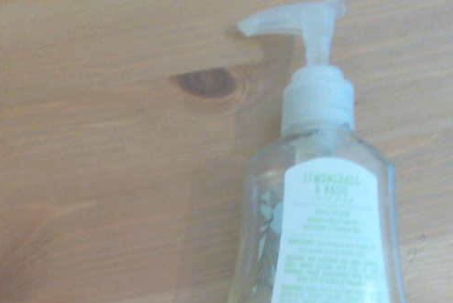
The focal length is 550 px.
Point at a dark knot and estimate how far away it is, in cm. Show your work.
Location: (207, 82)
Opposite edges: (181, 88), (234, 80)
Size in the image = √((234 - 181)² + (88 - 80)²) = 54 px
True size ≈ 2.4 cm
Distance = focal length × true size / size in the image = 550 × 2.4 / 54 = 24.4 cm
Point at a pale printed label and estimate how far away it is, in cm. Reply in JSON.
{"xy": [328, 301], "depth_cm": 17.6}
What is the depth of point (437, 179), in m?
0.238
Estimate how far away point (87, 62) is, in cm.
24.1
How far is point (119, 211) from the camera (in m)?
0.229
